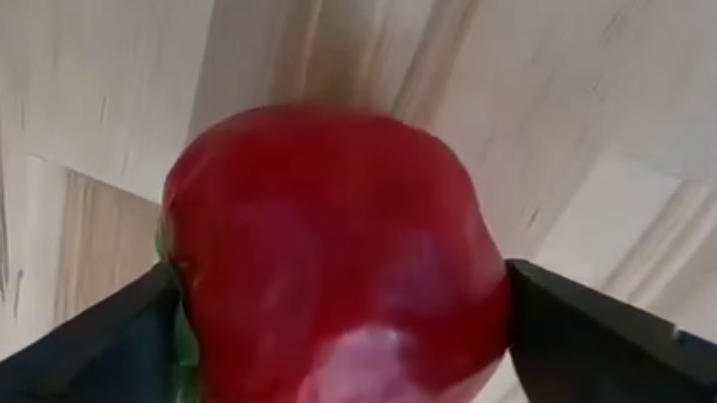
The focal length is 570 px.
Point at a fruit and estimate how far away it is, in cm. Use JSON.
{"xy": [334, 292], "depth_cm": 8.1}
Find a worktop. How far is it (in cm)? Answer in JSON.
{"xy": [606, 30], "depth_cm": 10.8}
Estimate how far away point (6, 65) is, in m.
0.142
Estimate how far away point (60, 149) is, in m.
0.151
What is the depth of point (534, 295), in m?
0.092
